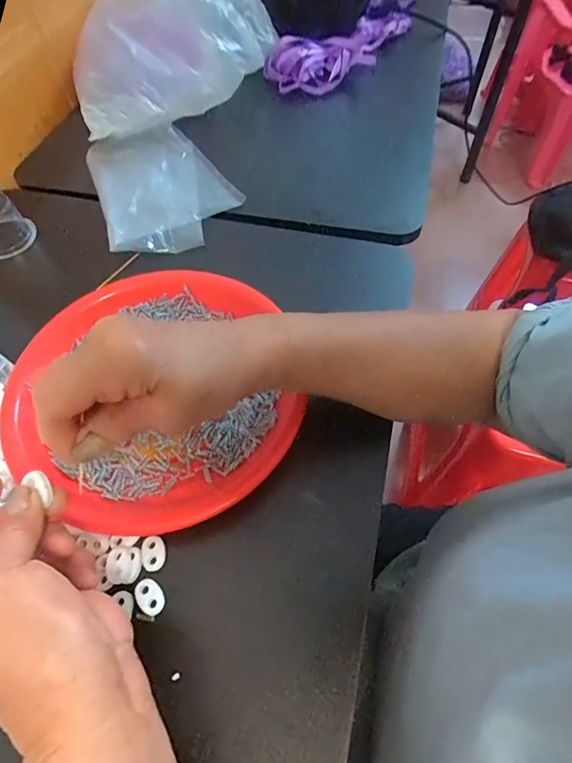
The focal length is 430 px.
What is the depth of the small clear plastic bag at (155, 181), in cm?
48.2
